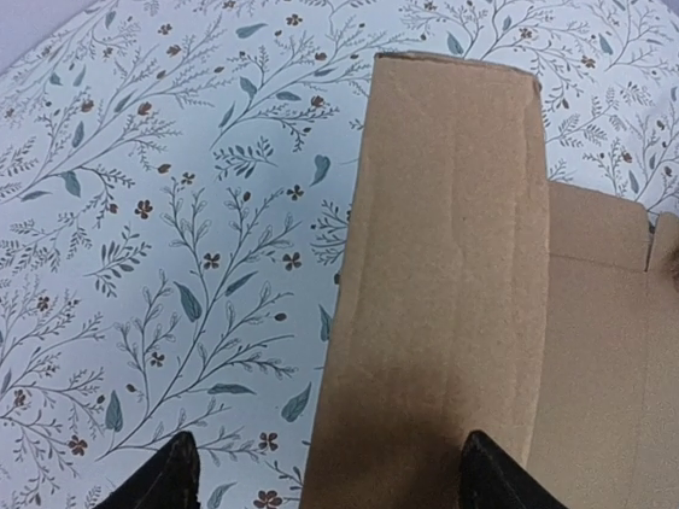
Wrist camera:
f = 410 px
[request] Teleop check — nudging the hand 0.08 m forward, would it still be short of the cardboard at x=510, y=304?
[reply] no
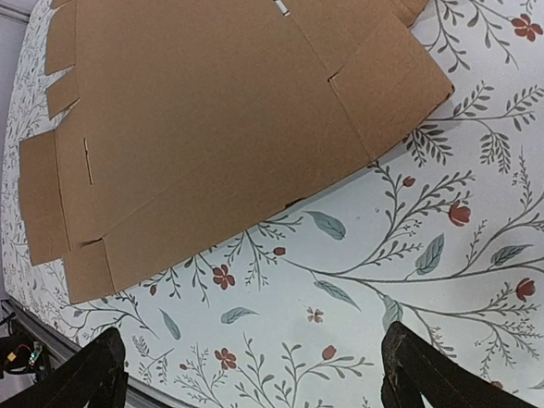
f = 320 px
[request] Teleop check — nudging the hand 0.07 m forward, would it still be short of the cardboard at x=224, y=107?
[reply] yes
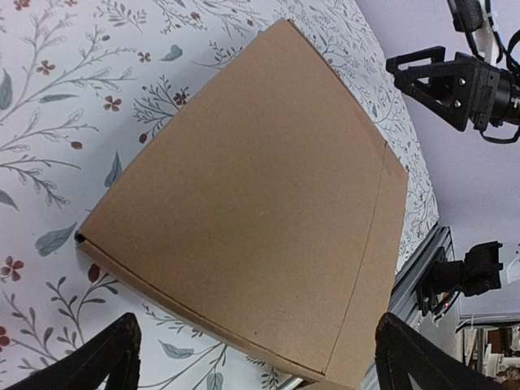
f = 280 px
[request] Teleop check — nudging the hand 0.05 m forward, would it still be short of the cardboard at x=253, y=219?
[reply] yes
